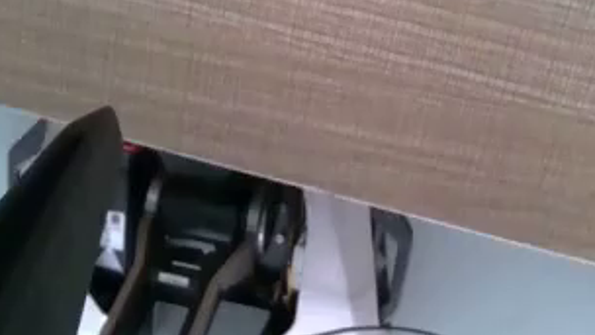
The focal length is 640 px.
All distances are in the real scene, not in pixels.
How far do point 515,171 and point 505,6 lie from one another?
0.07 m

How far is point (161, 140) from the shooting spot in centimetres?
28.9

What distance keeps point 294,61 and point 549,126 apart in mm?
105

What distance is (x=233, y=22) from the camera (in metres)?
0.27

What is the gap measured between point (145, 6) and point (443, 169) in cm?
14.3

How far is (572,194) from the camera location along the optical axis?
254 mm

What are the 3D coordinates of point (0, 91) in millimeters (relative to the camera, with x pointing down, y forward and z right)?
(-35, 301, -137)

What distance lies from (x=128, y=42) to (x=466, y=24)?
0.470ft

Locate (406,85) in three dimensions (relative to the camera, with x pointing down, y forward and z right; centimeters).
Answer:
(-3.3, 25.8, 4.4)

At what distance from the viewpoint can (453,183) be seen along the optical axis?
0.865 feet

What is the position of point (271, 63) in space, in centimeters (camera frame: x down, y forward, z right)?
(-4.3, 26.9, -1.1)

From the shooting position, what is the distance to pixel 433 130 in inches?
10.24

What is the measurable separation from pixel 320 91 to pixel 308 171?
1.38 inches

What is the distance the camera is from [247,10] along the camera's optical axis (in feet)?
0.87

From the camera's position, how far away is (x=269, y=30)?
0.27 meters

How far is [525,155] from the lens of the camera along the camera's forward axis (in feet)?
0.83

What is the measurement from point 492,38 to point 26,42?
0.20m

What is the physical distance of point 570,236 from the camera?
0.849 ft
